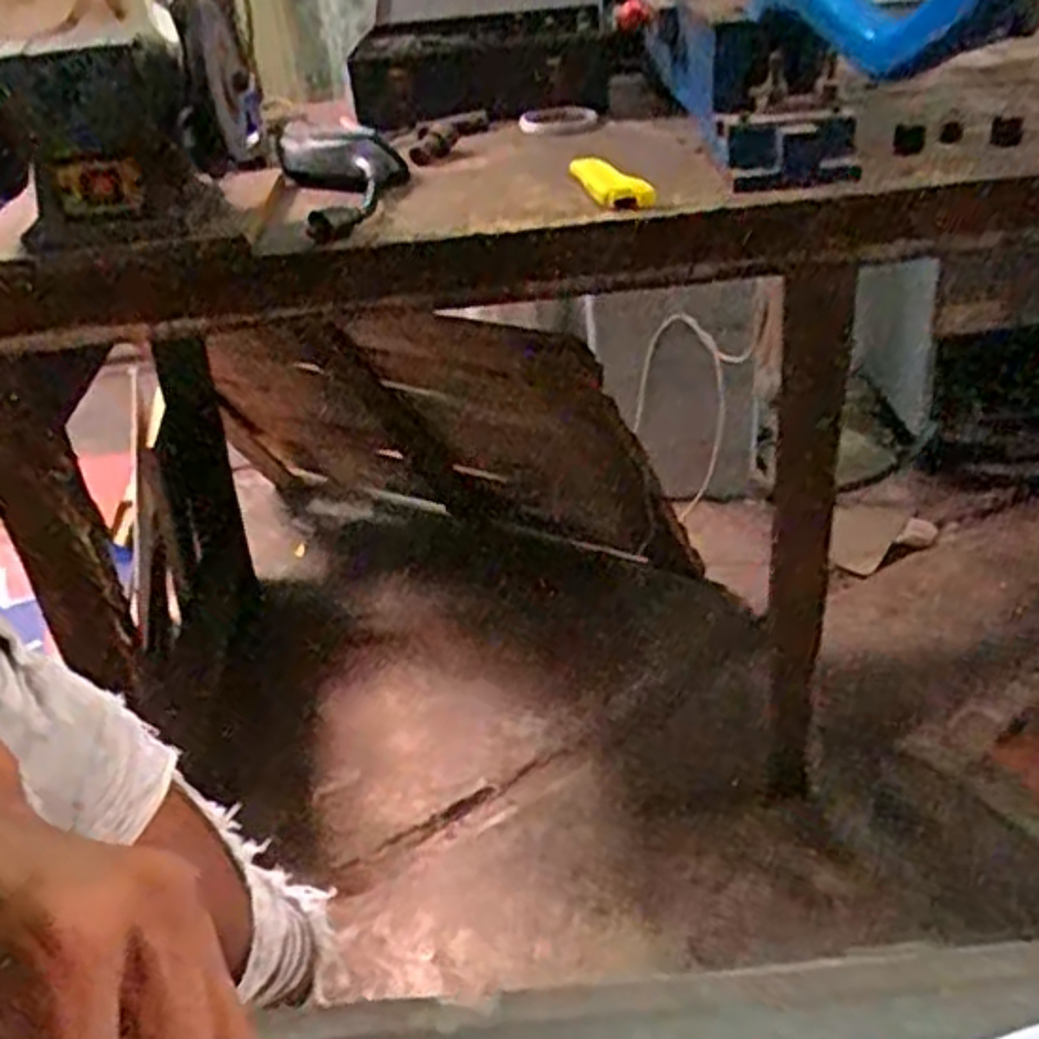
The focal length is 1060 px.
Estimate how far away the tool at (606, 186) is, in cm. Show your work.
Edges: (568, 166), (653, 207)
Actual span across the line of sight ≈ 8.2 cm
Span in pixels = √((653 - 568)² + (207 - 166)²) = 94 px
Distance from the camera = focal length · actual span / span in pixels = 1060 · 8.2 / 94 = 92.5 cm
